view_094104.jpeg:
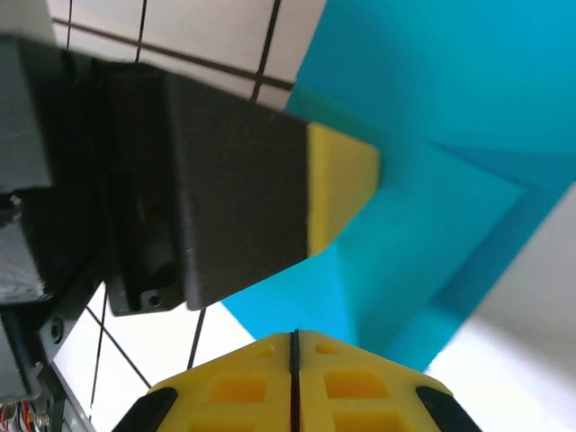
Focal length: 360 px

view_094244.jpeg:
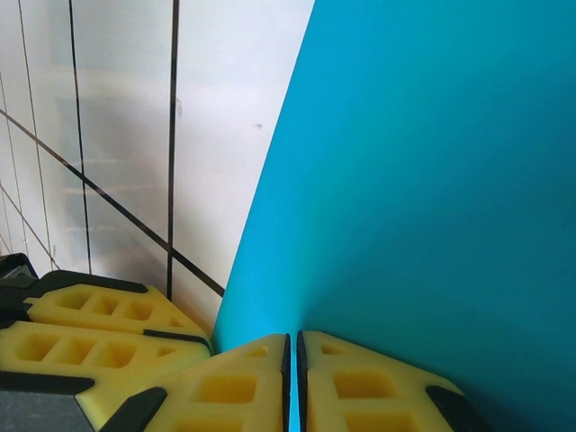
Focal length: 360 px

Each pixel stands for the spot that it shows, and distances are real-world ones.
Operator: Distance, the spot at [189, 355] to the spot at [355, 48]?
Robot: Around 10.2 cm.
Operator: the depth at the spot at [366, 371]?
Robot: Around 7.0 cm.
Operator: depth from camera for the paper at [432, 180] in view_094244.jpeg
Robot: Around 6.3 cm.
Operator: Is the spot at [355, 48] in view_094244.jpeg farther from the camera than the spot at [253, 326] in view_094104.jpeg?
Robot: No.
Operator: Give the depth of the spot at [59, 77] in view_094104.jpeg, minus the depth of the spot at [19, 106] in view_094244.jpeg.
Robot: -21.8 cm.
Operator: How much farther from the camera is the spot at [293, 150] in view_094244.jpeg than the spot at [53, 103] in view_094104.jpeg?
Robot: 2.3 cm.
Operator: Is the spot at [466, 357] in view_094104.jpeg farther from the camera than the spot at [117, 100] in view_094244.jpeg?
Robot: No.
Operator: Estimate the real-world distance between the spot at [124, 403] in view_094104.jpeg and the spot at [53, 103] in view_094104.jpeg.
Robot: Around 25.9 cm.
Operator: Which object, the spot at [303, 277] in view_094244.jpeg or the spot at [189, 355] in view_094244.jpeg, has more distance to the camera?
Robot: The spot at [189, 355] in view_094244.jpeg.
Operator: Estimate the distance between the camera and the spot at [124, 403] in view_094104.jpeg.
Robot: Around 25.6 cm.
